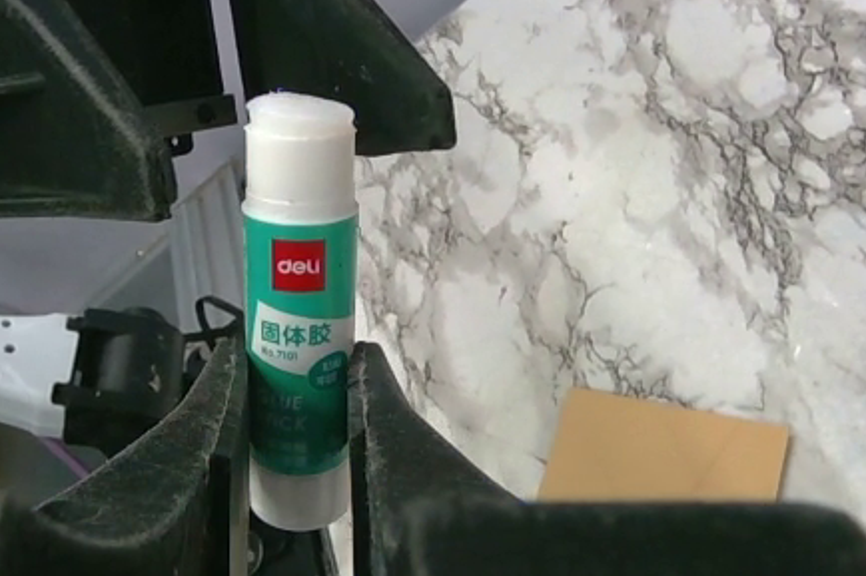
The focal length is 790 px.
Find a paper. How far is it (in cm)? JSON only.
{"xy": [621, 449], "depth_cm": 38.5}
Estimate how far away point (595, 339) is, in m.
0.424
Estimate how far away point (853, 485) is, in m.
0.318
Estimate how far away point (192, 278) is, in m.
0.710
